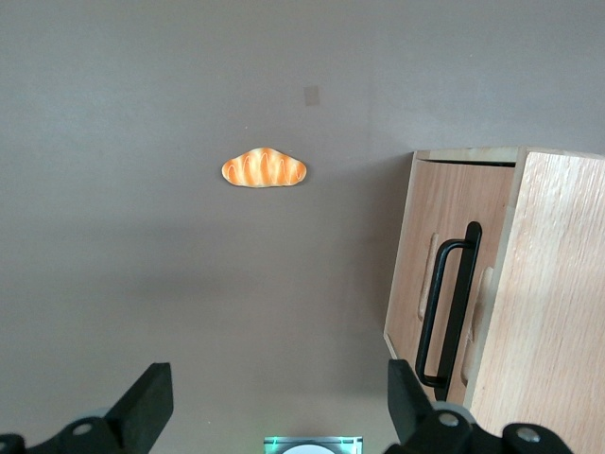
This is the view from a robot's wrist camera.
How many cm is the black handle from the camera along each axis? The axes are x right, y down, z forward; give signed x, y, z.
(16.6, 1.3, 37.0)

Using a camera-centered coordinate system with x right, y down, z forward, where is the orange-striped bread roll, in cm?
(-6.7, -10.2, 58.0)

